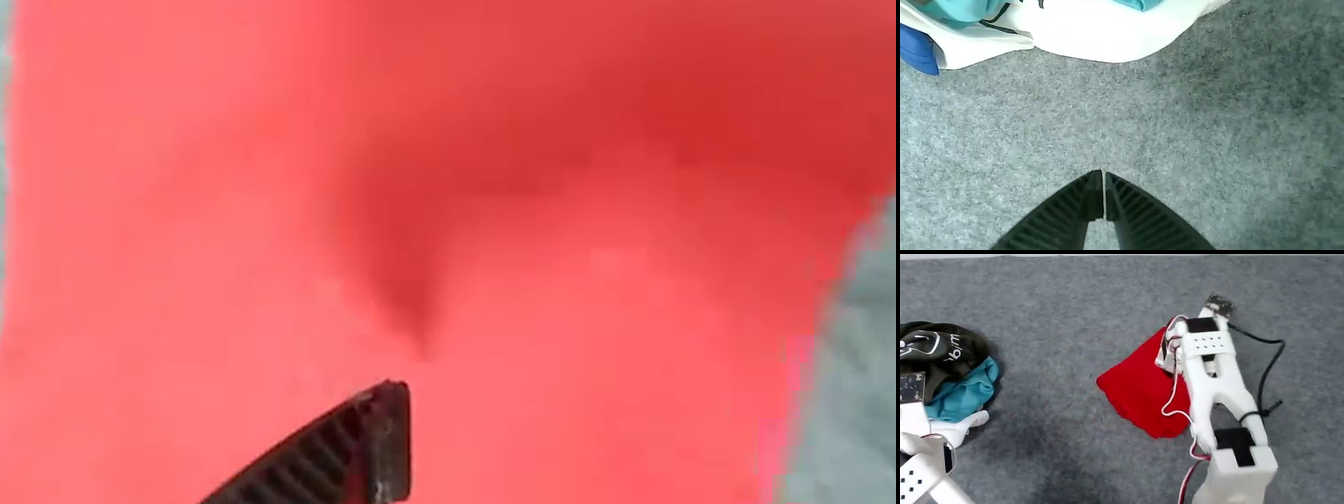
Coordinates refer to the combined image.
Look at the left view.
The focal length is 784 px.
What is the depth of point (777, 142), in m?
0.14
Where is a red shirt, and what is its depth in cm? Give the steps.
Pixel: (469, 174)
Opposite edges: (9, 227), (819, 324)
Size in the image = sqrt((819 - 9)^2 + (324 - 227)^2) = 816 px
True size ≈ 16.8 cm
Depth = focal length * true size / size in the image = 784 * 16.8 / 816 = 16.1 cm
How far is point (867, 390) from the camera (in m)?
0.16
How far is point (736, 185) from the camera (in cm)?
14.7
